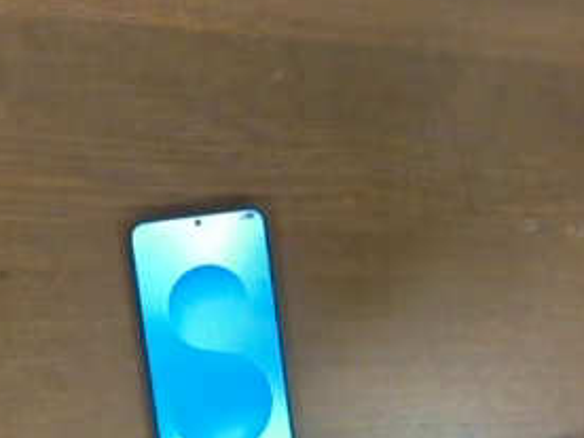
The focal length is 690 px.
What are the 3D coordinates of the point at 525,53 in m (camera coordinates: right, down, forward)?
(0.141, -0.100, 0.452)

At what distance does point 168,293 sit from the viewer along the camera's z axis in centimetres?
35.4

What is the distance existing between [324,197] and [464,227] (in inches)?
3.60

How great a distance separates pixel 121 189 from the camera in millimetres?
358

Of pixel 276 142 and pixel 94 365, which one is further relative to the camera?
pixel 276 142

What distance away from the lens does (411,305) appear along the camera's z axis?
0.41 metres

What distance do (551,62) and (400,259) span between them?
0.16 metres

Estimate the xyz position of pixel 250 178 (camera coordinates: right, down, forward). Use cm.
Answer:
(-2.4, -2.2, 38.3)

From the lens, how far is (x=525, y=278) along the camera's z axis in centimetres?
44.2

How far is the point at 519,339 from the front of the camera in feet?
1.44

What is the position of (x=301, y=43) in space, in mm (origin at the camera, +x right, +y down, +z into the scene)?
(4, -98, 399)

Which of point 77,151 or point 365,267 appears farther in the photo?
point 365,267

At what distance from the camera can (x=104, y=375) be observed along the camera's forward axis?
1.139 feet

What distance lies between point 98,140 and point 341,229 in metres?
0.14

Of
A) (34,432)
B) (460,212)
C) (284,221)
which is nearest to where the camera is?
(34,432)

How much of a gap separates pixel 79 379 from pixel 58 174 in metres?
0.11

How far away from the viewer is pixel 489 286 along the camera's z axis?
17.02 inches

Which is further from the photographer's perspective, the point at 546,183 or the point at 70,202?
the point at 546,183

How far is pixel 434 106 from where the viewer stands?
427 mm

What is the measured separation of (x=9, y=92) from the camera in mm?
341

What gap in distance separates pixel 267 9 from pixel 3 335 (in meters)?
0.23

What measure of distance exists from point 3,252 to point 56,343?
0.177ft

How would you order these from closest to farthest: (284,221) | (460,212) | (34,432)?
1. (34,432)
2. (284,221)
3. (460,212)
